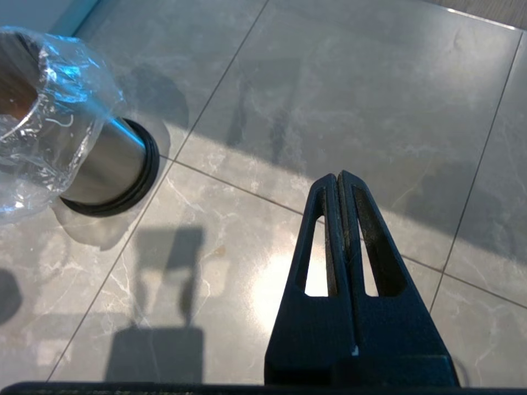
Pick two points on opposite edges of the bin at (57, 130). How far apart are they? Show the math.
Actual size ≈ 23.6 cm
Edge pixels: (57, 37), (57, 196)
Size in pixels = 196 - 37 = 159 px
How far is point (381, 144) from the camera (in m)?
0.719
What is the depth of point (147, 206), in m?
0.713
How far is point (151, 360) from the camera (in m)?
0.630
